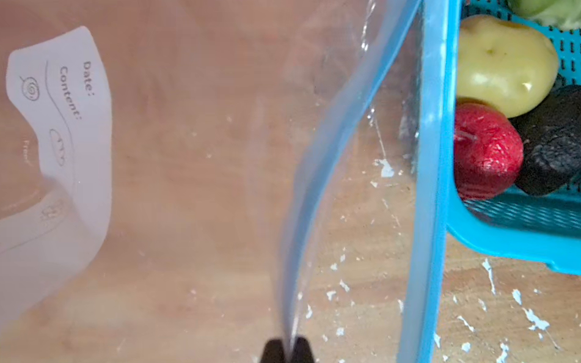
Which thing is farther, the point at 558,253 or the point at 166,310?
the point at 166,310

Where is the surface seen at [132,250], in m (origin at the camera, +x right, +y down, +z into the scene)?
(-0.106, 0.041, 0.280)

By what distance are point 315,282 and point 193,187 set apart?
0.10 meters

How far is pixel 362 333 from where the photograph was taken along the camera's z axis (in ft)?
0.97

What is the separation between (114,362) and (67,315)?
0.04 meters

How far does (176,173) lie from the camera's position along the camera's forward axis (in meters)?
0.29

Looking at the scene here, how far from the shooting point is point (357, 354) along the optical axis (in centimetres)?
29.4

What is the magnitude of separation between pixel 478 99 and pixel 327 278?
0.15m

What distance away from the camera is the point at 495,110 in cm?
26.4

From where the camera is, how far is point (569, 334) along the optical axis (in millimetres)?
315

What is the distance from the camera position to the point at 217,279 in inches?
11.27

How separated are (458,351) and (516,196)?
111 millimetres

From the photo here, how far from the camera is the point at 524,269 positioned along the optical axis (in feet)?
1.03

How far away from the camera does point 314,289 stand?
0.964 feet

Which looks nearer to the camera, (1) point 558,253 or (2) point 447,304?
(1) point 558,253

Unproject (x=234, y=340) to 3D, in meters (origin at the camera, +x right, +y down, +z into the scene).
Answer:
(-0.037, 0.096, 0.285)

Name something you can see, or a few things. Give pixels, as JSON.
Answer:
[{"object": "blue zipper", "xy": [423, 220]}]

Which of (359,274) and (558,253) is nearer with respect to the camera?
(558,253)
